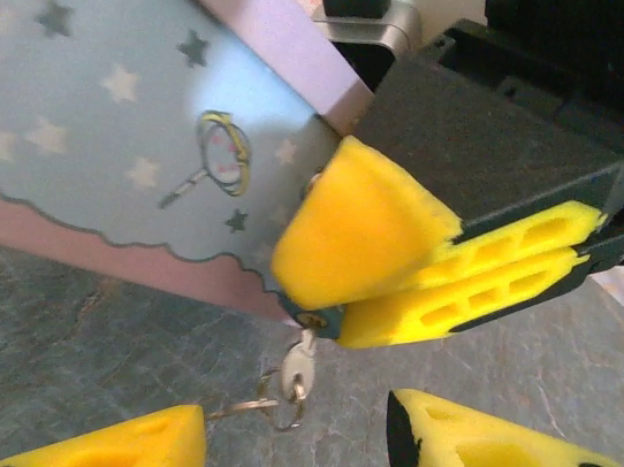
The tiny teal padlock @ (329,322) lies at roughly 11.0 cm from the camera.
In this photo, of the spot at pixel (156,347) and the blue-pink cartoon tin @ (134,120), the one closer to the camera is the blue-pink cartoon tin @ (134,120).
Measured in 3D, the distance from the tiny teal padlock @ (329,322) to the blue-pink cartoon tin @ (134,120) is 6.3 cm.
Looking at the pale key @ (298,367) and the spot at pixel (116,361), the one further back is the spot at pixel (116,361).
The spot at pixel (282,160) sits 11.8 cm from the camera.
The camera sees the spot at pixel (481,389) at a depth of 30.5 cm.
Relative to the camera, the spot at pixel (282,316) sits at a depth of 14.4 cm.
